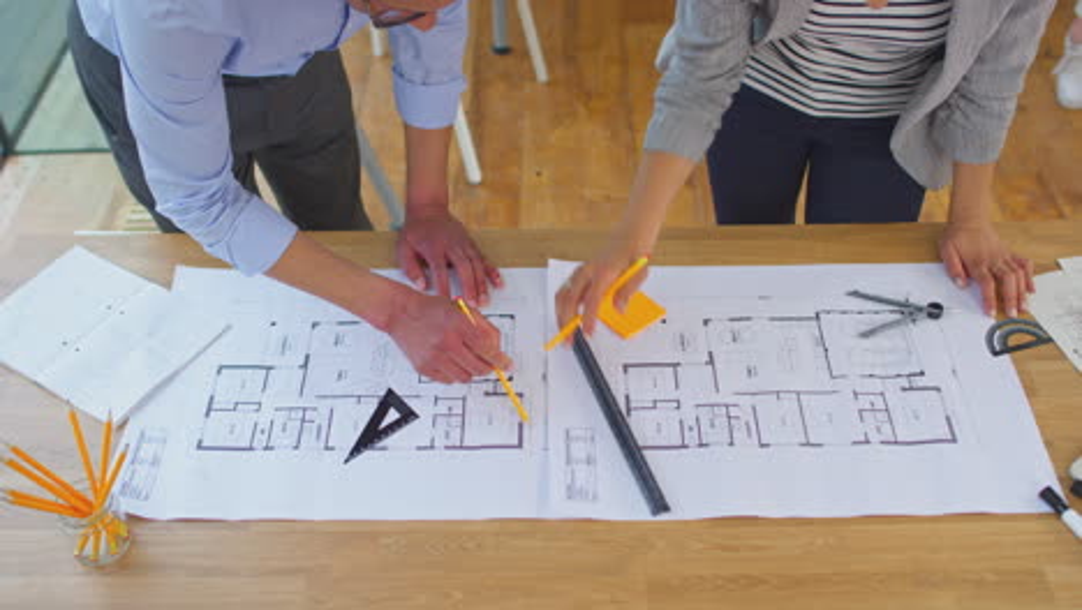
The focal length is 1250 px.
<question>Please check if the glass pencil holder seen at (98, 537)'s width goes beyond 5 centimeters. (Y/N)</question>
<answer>Y</answer>
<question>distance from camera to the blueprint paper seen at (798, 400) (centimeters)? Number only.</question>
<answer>158.3</answer>
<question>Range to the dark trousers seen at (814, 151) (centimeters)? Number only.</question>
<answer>192.7</answer>
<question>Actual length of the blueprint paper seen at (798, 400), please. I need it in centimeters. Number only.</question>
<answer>60.0</answer>
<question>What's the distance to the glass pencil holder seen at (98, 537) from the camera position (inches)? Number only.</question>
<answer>57.0</answer>
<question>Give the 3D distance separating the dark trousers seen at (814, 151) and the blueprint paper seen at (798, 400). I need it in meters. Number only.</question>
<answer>0.507</answer>
